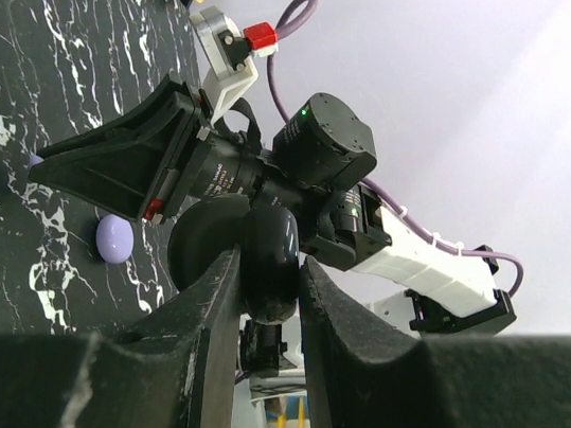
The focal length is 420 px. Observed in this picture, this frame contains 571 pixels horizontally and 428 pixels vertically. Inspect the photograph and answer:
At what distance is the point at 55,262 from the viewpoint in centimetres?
33.9

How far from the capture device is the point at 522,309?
0.862 m

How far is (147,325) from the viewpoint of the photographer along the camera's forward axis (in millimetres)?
81

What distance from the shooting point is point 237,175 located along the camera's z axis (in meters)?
0.325

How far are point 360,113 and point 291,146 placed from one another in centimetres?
52.7

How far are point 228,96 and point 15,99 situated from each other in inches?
6.64

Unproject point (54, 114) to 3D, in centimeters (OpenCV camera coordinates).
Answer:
(-20.2, -8.7, 35.3)

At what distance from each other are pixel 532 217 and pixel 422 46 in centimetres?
39.2

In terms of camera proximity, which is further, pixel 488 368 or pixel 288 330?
pixel 288 330

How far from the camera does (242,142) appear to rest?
1.090 ft

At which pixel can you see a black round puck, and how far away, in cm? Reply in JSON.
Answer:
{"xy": [201, 238], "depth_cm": 15.8}

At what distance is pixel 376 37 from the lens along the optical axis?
0.768 meters

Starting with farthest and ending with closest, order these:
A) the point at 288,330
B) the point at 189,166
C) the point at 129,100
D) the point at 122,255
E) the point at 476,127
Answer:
the point at 476,127 → the point at 288,330 → the point at 129,100 → the point at 122,255 → the point at 189,166

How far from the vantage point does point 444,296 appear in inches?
18.28

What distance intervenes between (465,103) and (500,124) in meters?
0.076

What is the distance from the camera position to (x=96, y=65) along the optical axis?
16.82 inches

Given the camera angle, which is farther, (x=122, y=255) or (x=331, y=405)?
(x=122, y=255)

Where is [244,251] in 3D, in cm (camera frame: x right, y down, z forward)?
(-1.4, 1.3, 13.9)
